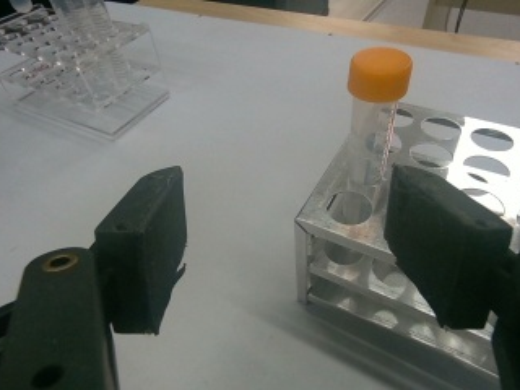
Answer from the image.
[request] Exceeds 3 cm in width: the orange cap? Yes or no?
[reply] no
